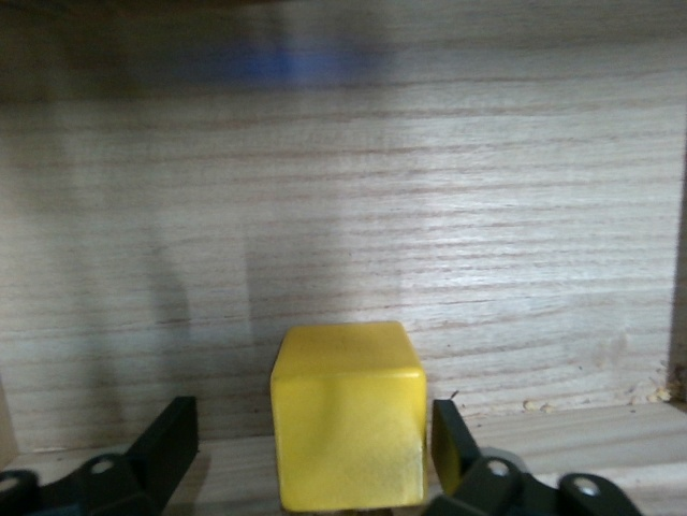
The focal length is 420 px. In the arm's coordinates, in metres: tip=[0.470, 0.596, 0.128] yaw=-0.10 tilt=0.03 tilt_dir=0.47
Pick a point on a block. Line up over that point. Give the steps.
Block: pixel (349, 413)
Going straight down, the gripper lands at: (318, 411)
Gap right in the image ≈ 0.011 m
Gap up in the image ≈ 0.013 m
Image right, in the arm's axes = (cos(yaw), sin(yaw)) = (cos(-0.10), sin(-0.10)) = (0.995, -0.100)
Image up, in the arm's axes = (-sin(yaw), cos(yaw)) = (0.100, 0.995)
Move = gap right * image right + gap up * image up = 0.011 * (0.995, -0.100) + 0.013 * (0.100, 0.995) = (0.012, 0.012) m
New position = tip + move = (0.470, 0.596) + (0.012, 0.012) = (0.482, 0.608) m
Length of the move = sqrt(0.012^2 + 0.012^2) = 0.017 m
Lined up before the move (within 0.02 m)? 0.017 < 0.02, so yes
